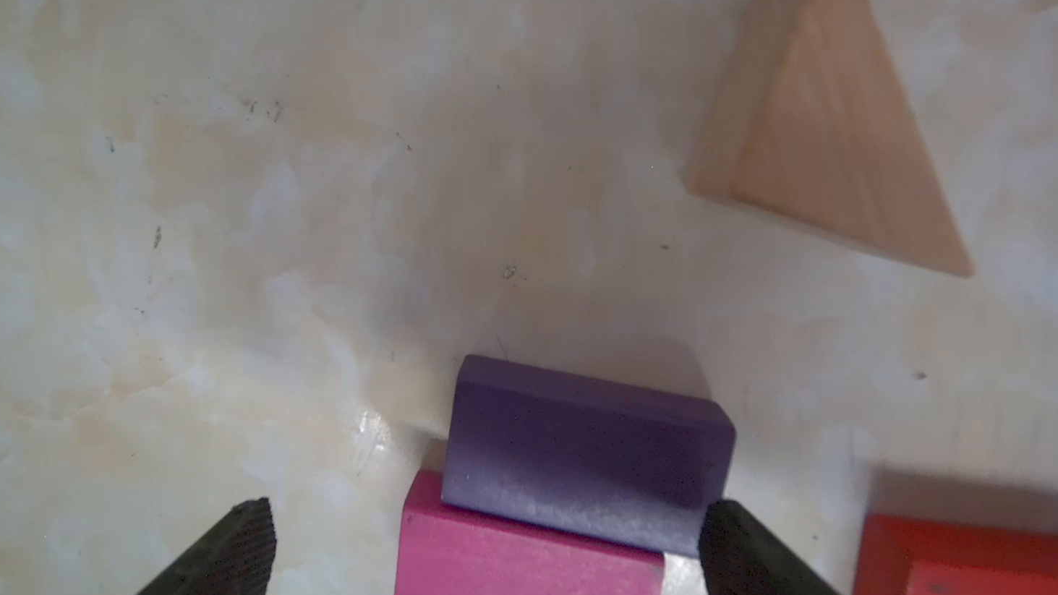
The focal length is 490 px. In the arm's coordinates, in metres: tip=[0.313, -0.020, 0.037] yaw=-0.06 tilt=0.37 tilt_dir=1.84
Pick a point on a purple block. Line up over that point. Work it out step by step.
Purple block: pixel (585, 465)
Spot straight below the gripper: (486, 486)
Gap right in the image ~ 0.022 m
Gap up in the image ~ 0.006 m
Image right, in the arm's axes = (cos(yaw), sin(yaw)) = (cos(-0.06), sin(-0.06)) = (0.998, -0.060)
Image up, in the arm's axes = (-sin(yaw), cos(yaw)) = (0.060, 0.998)
Move = gap right * image right + gap up * image up = 0.022 * (0.998, -0.060) + 0.006 * (0.060, 0.998) = (0.022, 0.005) m
New position = tip + move = (0.313, -0.020) + (0.022, 0.005) = (0.335, -0.015) m
Length of the move = sqrt(0.022**2 + 0.005**2) = 0.023 m
Lined up to begin with (within 0.02 m)? 0.023 >= 0.02, so no
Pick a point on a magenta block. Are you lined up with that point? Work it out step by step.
Magenta block: pixel (523, 586)
Spot straight below the gripper: (486, 486)
Gap right in the image ~ 0.008 m
Gap up in the image ~ -0.024 m
Image right, in the arm's axes = (cos(yaw), sin(yaw)) = (cos(-0.06), sin(-0.06)) = (0.998, -0.060)
Image up, in the arm's axes = (-sin(yaw), cos(yaw)) = (0.060, 0.998)
Move = gap right * image right + gap up * image up = 0.008 * (0.998, -0.060) + (-0.024) * (0.060, 0.998) = (0.007, -0.024) m
New position = tip + move = (0.313, -0.020) + (0.007, -0.024) = (0.320, -0.044) m
Length of the move = sqrt(0.007**2 + (-0.024)**2) = 0.025 m
Lined up (within 0.02 m)? 0.025 >= 0.02, so no
